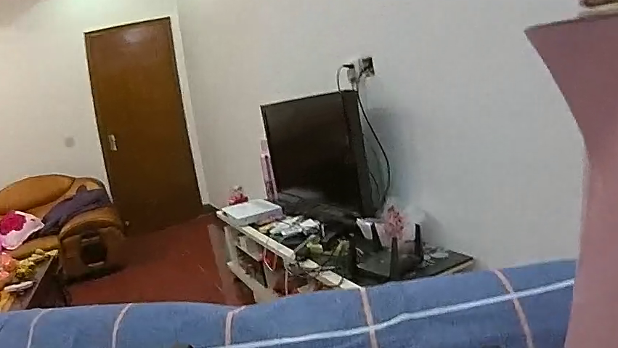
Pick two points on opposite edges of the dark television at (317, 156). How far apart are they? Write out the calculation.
Physical size ≈ 43.9 cm
Edge pixels: (308, 96), (326, 205)
Apparent size = √((326 - 308)² + (205 - 96)²) = 110 px
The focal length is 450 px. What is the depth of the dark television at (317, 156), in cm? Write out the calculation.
Distance = focal length × physical size / apparent size = 450 × 43.9 / 110 = 179.6 cm
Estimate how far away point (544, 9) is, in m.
0.88
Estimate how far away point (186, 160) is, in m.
4.35
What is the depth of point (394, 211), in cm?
149.5
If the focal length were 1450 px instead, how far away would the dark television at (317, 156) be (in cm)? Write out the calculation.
Distance = focal length × physical size / apparent size = 1450 × 43.9 / 110 = 578.7 cm
